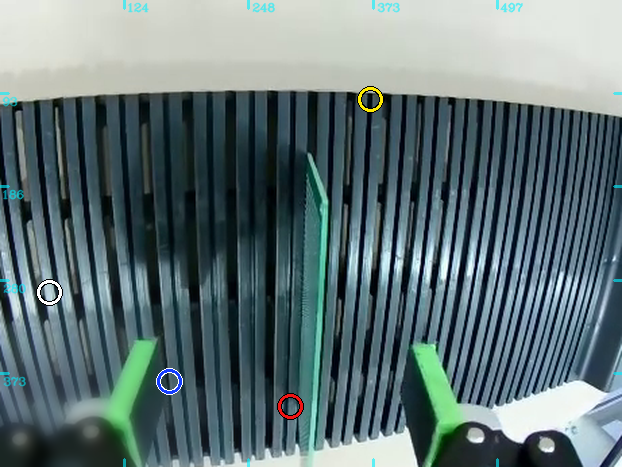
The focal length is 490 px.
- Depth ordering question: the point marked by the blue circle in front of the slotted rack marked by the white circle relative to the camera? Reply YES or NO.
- NO
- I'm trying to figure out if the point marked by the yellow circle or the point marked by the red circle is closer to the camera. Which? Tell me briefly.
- The point marked by the yellow circle.
